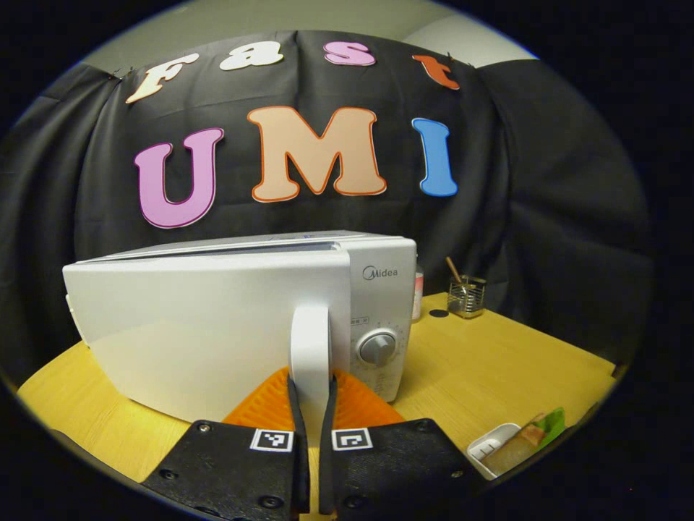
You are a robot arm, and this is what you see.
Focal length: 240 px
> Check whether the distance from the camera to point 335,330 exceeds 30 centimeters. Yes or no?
no
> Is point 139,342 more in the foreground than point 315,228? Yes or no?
yes
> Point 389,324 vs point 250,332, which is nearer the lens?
point 250,332
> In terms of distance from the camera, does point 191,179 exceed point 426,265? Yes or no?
no
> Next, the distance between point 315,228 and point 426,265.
35.4 centimeters
